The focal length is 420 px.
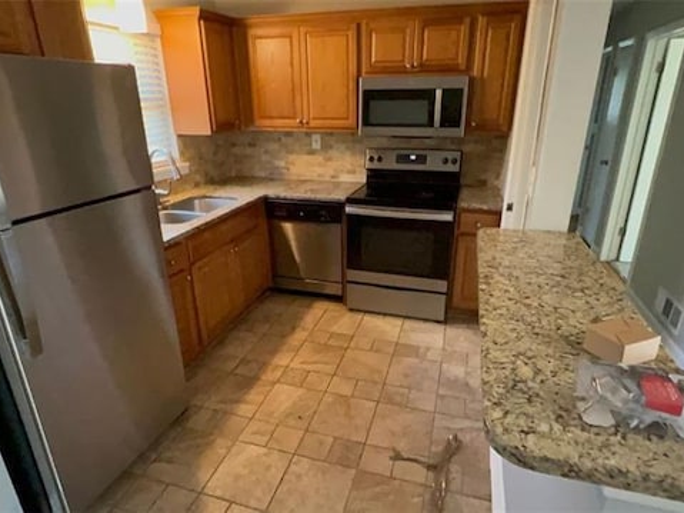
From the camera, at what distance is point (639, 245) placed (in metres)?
3.15

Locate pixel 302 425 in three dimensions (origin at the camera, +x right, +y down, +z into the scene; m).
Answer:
(-0.20, 0.86, 2.14)

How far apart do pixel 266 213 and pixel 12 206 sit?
2.00 meters

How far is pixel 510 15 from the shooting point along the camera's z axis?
8.55 ft

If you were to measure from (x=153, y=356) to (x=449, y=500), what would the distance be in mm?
1419

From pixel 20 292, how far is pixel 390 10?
2653 millimetres

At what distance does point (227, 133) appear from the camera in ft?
11.9

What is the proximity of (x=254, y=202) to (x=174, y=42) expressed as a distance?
1199mm

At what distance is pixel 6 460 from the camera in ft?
4.87

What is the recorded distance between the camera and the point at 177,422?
2.15 meters

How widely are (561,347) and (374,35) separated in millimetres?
2562

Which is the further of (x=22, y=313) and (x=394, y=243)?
(x=394, y=243)

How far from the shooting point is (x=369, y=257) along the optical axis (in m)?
3.07

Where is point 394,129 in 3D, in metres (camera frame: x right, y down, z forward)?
(0.38, -0.90, 2.97)

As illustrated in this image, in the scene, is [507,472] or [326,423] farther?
[326,423]

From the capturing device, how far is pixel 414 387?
2403 millimetres

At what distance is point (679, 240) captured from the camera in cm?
260

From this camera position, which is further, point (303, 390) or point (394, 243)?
point (394, 243)

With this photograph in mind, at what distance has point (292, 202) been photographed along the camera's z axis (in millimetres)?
3122

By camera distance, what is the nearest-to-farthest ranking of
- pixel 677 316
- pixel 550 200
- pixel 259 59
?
pixel 550 200
pixel 677 316
pixel 259 59

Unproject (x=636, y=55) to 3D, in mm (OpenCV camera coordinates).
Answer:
(2590, -1771, 3672)

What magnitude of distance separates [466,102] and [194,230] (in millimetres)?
1926

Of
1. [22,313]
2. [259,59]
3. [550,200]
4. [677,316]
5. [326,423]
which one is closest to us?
[22,313]
